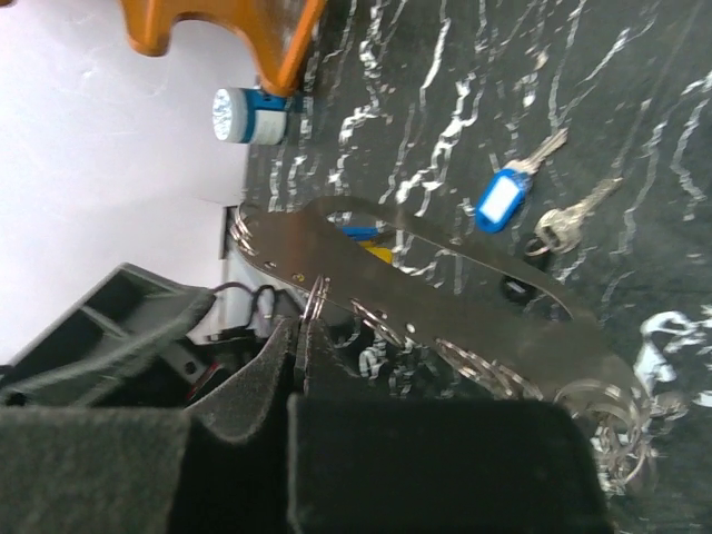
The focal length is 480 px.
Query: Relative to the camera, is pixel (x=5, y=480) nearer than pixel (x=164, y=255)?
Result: yep
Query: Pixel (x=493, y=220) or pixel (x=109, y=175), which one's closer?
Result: pixel (x=493, y=220)
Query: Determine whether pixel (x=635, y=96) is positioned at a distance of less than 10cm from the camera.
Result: nope
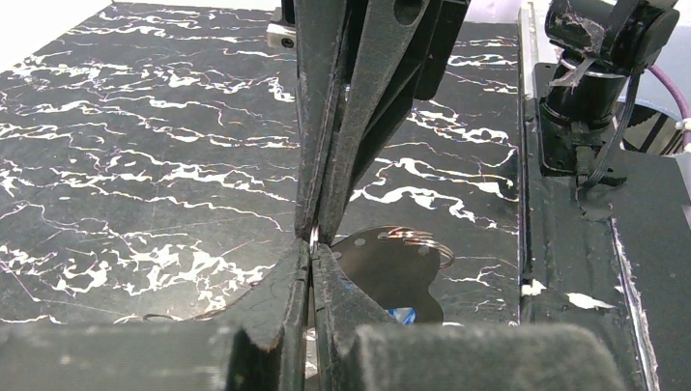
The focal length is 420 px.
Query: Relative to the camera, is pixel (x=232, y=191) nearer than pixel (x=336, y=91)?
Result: nope
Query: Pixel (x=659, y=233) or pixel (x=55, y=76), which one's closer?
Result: pixel (x=659, y=233)
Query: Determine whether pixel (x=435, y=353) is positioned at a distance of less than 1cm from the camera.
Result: nope
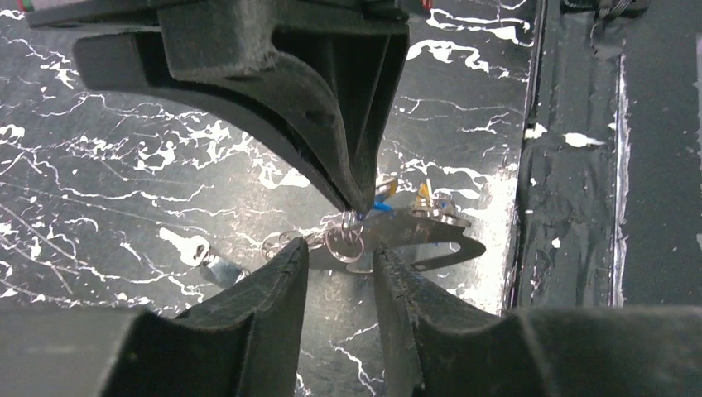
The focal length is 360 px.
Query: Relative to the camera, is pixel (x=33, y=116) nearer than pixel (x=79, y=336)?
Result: nope
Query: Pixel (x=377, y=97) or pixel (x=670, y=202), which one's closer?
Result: pixel (x=377, y=97)
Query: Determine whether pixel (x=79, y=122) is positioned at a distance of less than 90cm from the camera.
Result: yep
